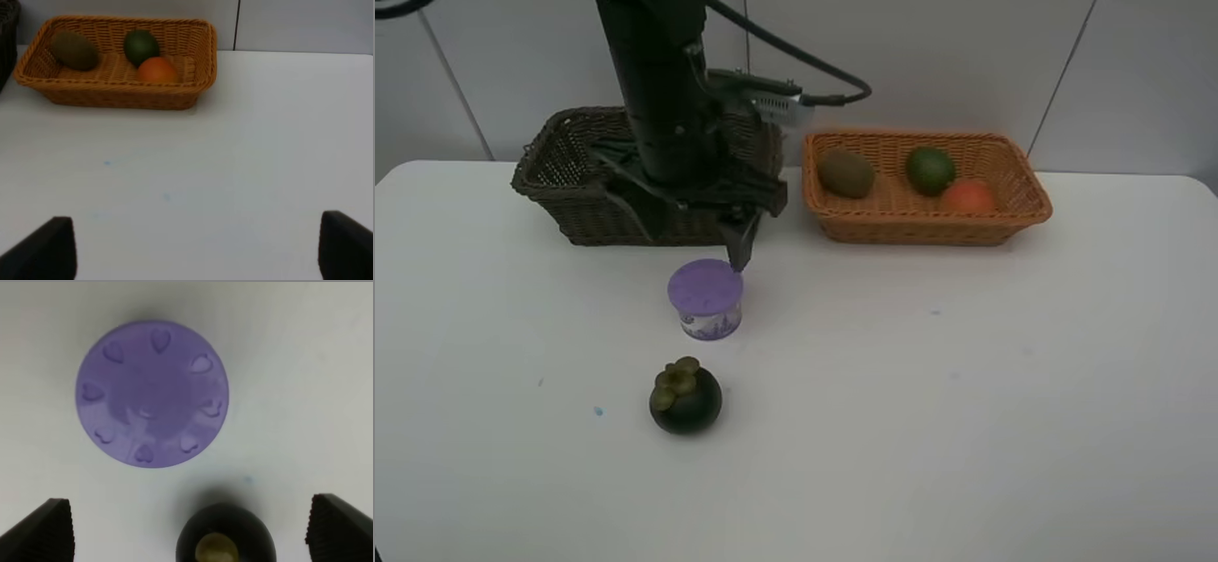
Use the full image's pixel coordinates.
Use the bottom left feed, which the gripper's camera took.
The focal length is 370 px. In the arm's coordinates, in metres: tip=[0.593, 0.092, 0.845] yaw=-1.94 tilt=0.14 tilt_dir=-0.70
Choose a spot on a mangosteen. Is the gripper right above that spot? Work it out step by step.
Mangosteen: at (226, 540)
Going straight down, the gripper lands at: (181, 445)
Offset right in the picture ≈ 0.024 m
Offset up in the picture ≈ -0.057 m
Picture right, in the arm's axes = (cos(yaw), sin(yaw)) = (cos(-1.94), sin(-1.94)) = (-0.361, -0.933)
Picture up, in the arm's axes = (-sin(yaw), cos(yaw)) = (0.933, -0.361)
Move = offset right × picture right + offset up × picture up = 0.024 × (-0.361, -0.933) + (-0.057) × (0.933, -0.361) = (-0.062, -0.002) m
Goal = tip + move = (0.593, 0.092) + (-0.062, -0.002) = (0.531, 0.090) m
Length of the move = √((-0.062)² + (-0.002)²) = 0.062 m
Lined up (within 0.02 m)? 0.062 ≥ 0.02, so no
